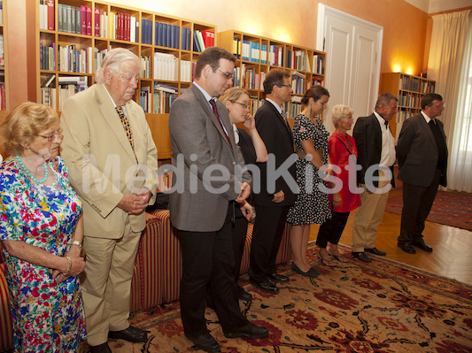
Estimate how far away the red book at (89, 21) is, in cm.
395.3
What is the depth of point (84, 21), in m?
3.914
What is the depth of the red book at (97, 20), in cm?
399.4
